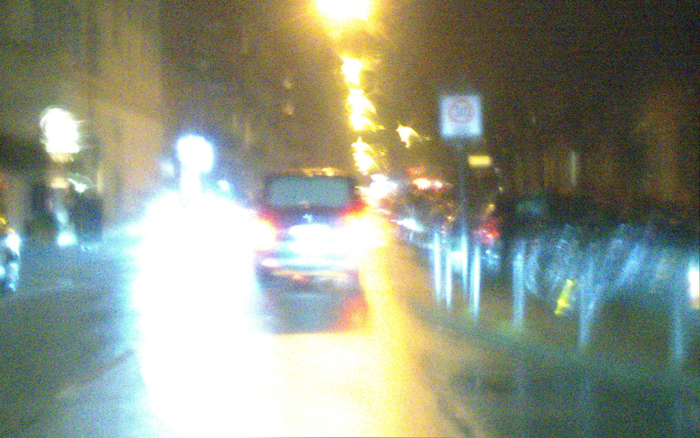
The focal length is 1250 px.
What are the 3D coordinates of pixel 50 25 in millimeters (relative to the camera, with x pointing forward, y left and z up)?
(33814, 8040, 5074)

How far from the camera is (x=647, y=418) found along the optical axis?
877 cm

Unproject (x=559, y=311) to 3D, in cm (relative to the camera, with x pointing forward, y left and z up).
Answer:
(1469, -248, -113)

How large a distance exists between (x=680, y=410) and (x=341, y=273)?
11.0 meters

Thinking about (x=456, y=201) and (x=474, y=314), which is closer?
(x=474, y=314)

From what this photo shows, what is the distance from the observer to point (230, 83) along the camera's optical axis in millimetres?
71700

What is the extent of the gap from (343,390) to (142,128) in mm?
39978

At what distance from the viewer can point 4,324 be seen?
14.5 m

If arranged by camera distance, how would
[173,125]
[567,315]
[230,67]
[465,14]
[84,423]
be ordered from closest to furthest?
[84,423] < [567,315] < [465,14] < [173,125] < [230,67]

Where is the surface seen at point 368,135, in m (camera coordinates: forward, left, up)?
(18.56, -0.31, 1.16)

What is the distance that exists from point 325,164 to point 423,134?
210 cm

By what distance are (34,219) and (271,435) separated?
28.1 meters

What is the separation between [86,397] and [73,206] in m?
26.2

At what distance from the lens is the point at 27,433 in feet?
26.1

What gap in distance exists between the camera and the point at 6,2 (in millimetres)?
32878

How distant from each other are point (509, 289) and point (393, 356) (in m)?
6.84

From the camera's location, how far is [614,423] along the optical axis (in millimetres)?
8421

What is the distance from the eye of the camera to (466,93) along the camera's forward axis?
18475 mm

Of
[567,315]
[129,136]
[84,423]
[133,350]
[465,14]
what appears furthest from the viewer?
[129,136]

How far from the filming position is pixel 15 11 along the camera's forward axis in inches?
1309

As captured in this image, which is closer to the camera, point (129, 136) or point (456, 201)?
point (456, 201)

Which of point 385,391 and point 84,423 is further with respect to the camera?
point 385,391

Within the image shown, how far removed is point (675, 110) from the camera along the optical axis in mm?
28078
